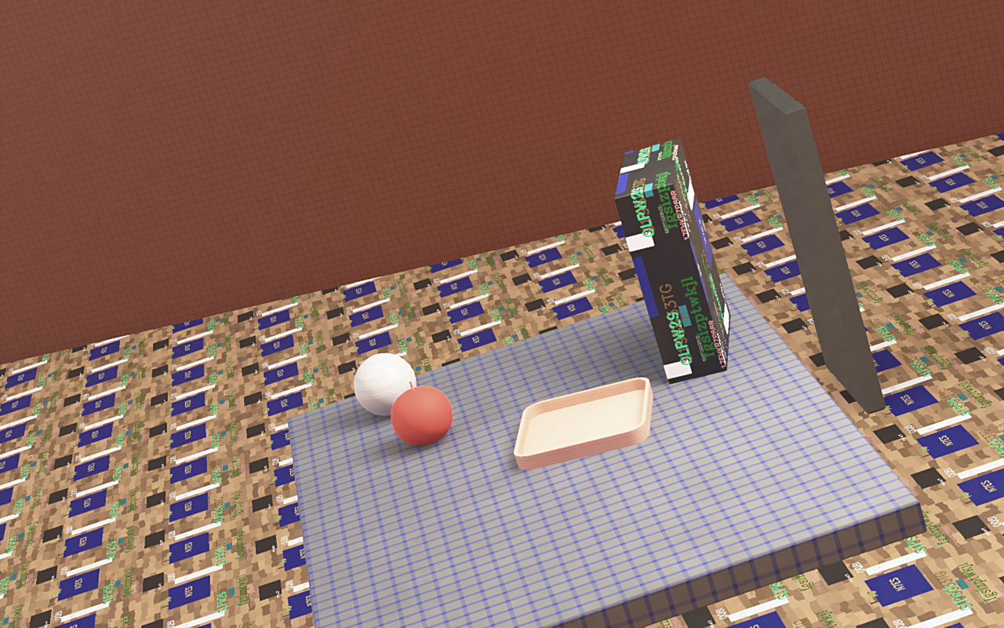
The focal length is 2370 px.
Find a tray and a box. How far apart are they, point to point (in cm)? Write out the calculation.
Tray: at (584, 424), depth ≈ 233.9 cm
Box: at (674, 261), depth ≈ 233.4 cm
Offset in the image plane ≈ 18.2 cm
Depth offset = 233.9 - 233.4 = 0.5 cm
Straight-line distance = sqrt(offset in the image plane^2 + depth offset^2) = sqrt(18.2^2 + 0.5^2) = 18.2 cm
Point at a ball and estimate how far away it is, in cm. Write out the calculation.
Pixel: (382, 382)
Edges: (362, 404), (403, 359)
Apparent span = sqrt((403 - 362)^2 + (404 - 359)^2) = 61 px
True span ≈ 6.5 cm
Depth = focal length * true span / apparent span = 2370 * 6.5 / 61 = 252.5 cm
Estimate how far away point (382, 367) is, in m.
2.509
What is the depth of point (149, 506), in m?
4.439
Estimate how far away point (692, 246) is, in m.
2.341
